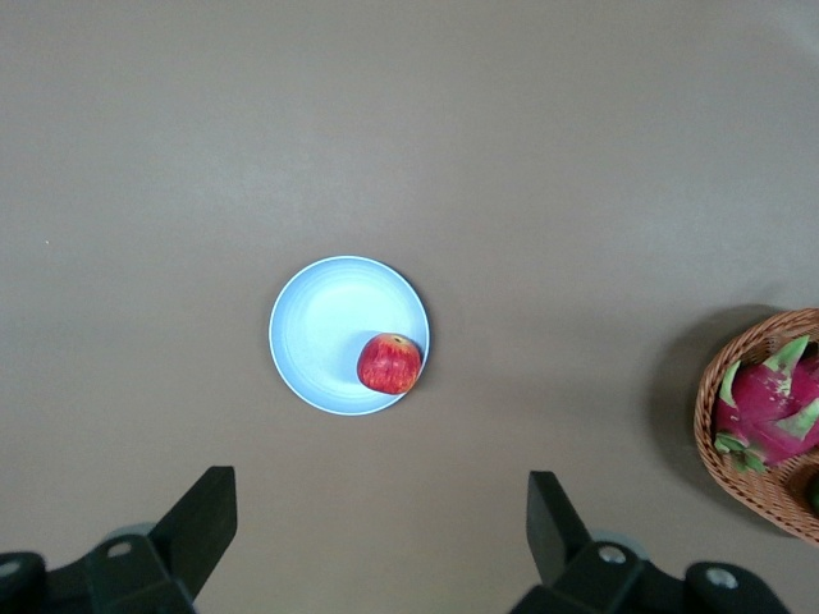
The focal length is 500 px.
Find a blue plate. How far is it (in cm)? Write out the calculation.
Pixel: (339, 301)
Edge pixels: (303, 398), (392, 270)
Apparent size = sqrt((392 - 303)**2 + (398 - 270)**2) = 156 px
Real size ~ 19.7 cm
Depth = focal length * real size / apparent size = 500 * 19.7 / 156 = 63.1 cm
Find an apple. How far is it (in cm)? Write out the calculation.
Pixel: (388, 370)
Edge pixels: (361, 353), (419, 372)
Apparent size = sqrt((419 - 361)**2 + (372 - 353)**2) = 61 px
Real size ~ 7.1 cm
Depth = focal length * real size / apparent size = 500 * 7.1 / 61 = 58.2 cm
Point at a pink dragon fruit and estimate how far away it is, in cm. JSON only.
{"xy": [765, 416], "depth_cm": 51.1}
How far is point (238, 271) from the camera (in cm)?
63.4
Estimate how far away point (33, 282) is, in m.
0.652
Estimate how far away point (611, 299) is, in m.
0.611
